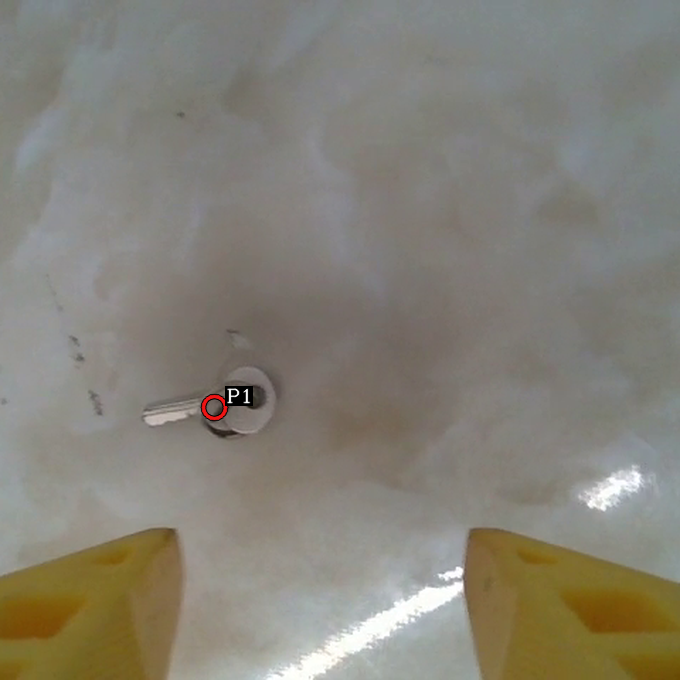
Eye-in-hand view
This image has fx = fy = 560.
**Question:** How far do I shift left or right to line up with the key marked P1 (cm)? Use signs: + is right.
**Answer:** -2.6

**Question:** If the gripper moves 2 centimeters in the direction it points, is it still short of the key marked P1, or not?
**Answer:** yes

